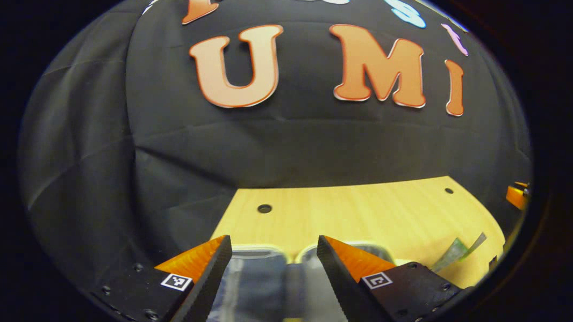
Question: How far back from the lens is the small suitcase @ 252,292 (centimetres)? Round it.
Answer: 26 cm

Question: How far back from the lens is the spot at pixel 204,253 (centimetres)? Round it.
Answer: 10 cm

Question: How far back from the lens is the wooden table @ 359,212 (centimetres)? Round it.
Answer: 54 cm

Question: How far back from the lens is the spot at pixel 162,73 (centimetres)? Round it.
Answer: 43 cm

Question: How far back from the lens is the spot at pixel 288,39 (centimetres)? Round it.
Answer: 40 cm

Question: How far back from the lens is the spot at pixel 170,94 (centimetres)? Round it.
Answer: 48 cm

